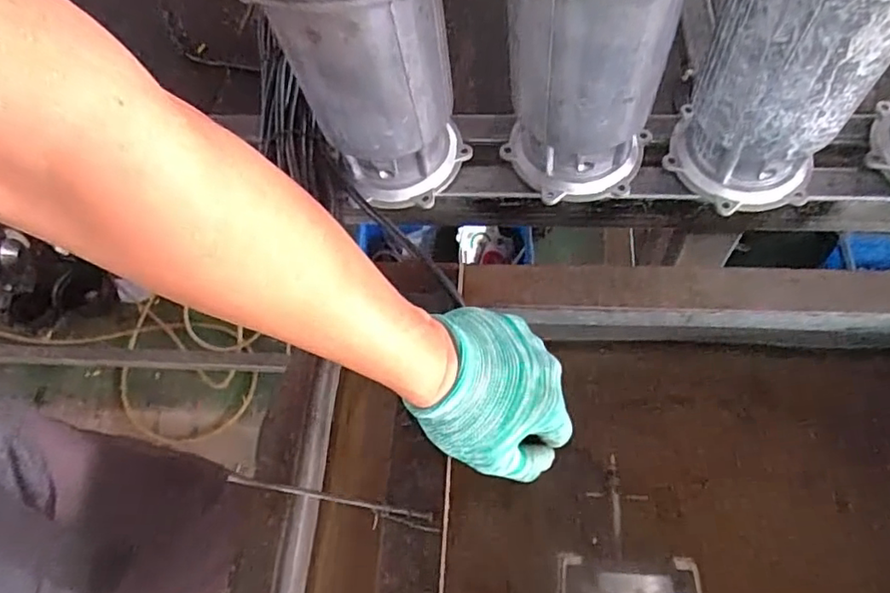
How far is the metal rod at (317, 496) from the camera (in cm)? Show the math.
Edges: (228, 476), (432, 522)
Physical size ~ 15.1 cm
Size in pixels = sqrt((432 - 228)**2 + (522 - 476)**2) = 209 px
Focal length ~ 580 px
Depth = focal length * physical size / size in pixels = 580 * 15.1 / 209 = 41.9 cm
